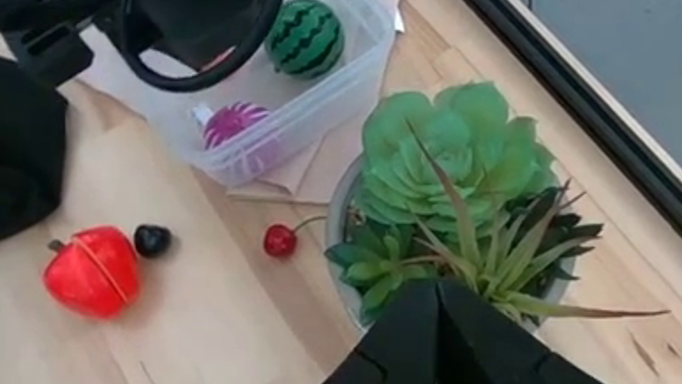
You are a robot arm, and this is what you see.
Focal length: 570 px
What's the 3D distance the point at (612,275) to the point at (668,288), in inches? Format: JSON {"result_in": 1.6}
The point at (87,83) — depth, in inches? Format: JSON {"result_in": 19.3}
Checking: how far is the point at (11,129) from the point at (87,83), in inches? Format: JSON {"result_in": 2.7}
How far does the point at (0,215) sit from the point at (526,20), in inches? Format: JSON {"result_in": 17.0}
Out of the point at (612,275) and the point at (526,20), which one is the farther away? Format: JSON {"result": "point at (526,20)"}
